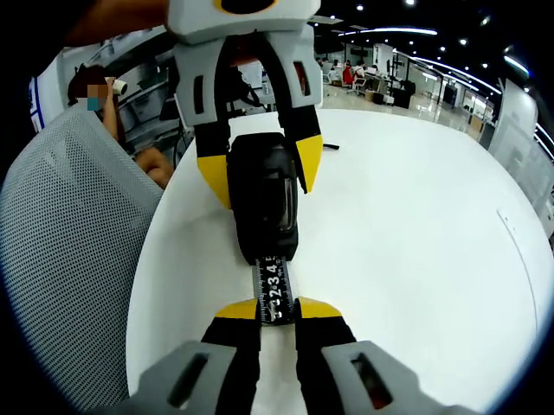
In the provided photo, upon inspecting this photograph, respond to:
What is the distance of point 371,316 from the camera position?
10.9 cm

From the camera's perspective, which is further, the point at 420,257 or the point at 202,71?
the point at 420,257

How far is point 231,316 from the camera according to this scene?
7.8cm

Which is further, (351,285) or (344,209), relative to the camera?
(344,209)

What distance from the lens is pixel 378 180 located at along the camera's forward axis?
217 mm

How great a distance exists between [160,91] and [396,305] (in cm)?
140.0

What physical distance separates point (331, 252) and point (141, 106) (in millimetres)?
1430

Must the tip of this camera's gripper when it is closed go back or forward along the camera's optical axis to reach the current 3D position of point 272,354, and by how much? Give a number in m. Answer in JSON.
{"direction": "back", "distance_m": 0.027}

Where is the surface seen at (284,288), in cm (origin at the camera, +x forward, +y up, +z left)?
(12.0, -5.3, -0.3)

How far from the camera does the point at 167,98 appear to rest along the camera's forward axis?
82.2 cm

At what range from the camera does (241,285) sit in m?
0.136

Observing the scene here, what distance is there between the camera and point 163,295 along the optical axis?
0.127 m

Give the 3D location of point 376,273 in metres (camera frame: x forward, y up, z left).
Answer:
(0.133, -0.051, -0.082)

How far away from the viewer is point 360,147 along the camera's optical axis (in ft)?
0.916

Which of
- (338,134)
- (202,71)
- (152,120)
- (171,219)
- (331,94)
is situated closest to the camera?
(202,71)

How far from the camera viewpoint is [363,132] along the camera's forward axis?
0.327 m

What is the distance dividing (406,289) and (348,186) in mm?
136

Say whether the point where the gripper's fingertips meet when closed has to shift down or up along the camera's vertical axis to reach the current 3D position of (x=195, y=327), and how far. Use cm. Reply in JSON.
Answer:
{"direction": "down", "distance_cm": 2.7}

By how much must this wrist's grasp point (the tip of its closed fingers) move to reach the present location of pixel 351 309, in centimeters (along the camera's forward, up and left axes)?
(-1.0, -1.1, -4.9)

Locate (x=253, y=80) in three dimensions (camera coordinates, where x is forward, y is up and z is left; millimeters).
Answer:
(922, 829, 170)

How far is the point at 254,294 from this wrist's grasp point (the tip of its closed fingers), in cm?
2.3

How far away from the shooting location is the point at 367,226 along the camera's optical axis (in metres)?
0.168

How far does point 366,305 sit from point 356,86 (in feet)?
17.448

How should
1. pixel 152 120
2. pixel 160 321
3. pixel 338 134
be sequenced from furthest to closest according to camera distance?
pixel 152 120, pixel 338 134, pixel 160 321

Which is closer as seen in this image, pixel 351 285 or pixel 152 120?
pixel 351 285

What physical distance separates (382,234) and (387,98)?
15.959 feet

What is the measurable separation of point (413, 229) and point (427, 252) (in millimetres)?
31
